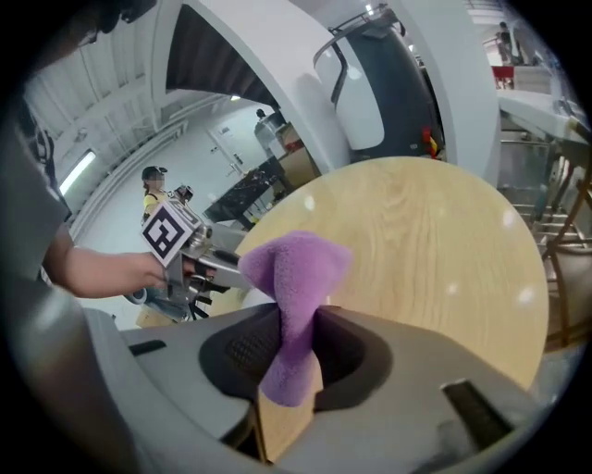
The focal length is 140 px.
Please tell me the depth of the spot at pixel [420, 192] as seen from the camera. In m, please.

approximately 0.18 meters

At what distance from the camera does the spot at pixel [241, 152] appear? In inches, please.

approximately 117 inches

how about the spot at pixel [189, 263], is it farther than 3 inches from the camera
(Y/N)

Y

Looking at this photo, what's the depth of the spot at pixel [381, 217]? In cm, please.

approximately 19 centimeters

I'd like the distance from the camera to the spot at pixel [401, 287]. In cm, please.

approximately 12 centimeters

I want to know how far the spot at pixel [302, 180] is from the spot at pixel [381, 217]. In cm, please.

approximately 102 centimeters

